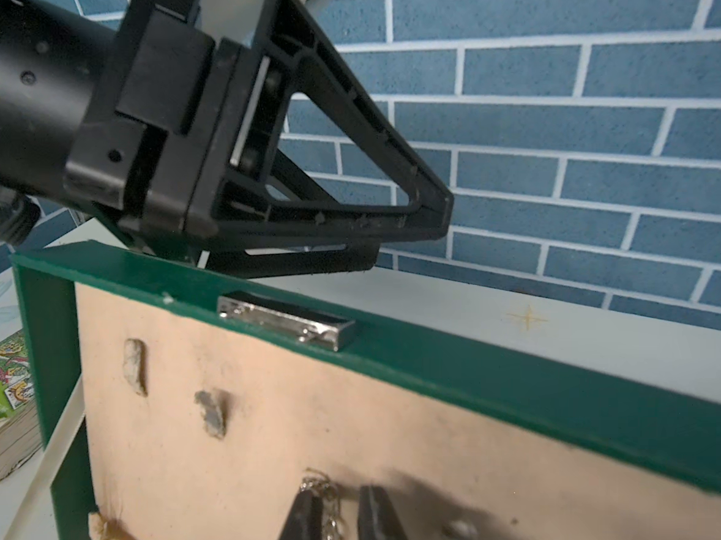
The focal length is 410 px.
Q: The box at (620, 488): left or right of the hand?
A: right
